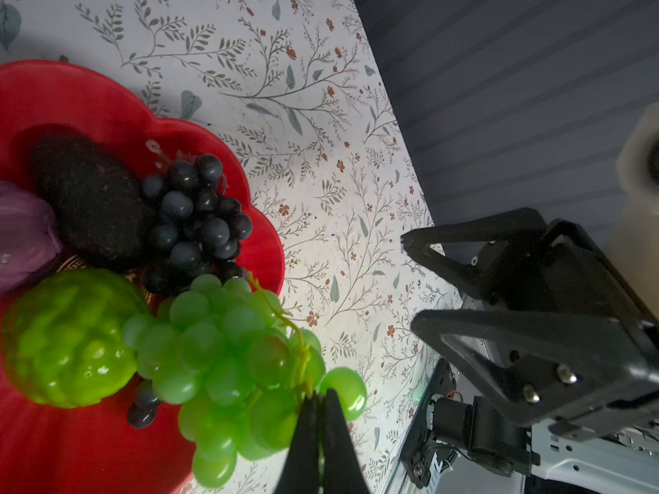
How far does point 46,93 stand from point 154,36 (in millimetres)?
127

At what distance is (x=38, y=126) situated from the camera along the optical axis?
163 millimetres

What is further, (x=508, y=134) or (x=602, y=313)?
(x=508, y=134)

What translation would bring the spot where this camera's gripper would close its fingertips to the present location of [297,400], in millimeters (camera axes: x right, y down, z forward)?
(-7, -1, 1)

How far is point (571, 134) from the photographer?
45.9 centimetres

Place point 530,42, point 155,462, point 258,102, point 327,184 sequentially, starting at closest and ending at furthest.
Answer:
1. point 155,462
2. point 258,102
3. point 327,184
4. point 530,42

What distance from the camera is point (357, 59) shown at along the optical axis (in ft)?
1.543

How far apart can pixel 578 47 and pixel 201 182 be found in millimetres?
547

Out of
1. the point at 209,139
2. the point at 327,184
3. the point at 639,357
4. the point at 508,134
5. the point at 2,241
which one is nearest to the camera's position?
the point at 639,357

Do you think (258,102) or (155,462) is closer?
(155,462)

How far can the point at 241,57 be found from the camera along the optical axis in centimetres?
30.8

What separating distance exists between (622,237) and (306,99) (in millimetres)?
342

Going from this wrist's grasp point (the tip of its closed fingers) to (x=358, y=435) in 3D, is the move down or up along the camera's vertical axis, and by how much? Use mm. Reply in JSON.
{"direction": "down", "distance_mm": 178}

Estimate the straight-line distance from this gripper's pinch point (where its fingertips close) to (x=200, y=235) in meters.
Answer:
0.130

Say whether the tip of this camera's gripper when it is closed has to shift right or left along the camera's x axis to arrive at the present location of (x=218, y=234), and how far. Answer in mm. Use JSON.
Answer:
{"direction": "left", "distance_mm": 69}

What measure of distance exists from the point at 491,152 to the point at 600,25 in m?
0.193

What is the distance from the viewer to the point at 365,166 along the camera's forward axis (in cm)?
44.9

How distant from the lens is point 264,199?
30.6 centimetres

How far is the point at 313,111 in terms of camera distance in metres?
0.380

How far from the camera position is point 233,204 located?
201mm

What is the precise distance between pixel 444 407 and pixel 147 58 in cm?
58.0

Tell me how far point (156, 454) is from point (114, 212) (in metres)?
0.152

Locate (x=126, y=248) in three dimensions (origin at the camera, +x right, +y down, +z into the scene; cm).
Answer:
(-12.9, 0.1, 17.1)

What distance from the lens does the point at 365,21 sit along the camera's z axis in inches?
22.03

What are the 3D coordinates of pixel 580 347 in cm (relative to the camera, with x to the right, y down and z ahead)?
(9.9, 3.7, 11.4)

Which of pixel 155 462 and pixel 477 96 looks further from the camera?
pixel 477 96

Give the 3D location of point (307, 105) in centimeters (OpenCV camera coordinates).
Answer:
(-3.1, -17.7, 37.2)
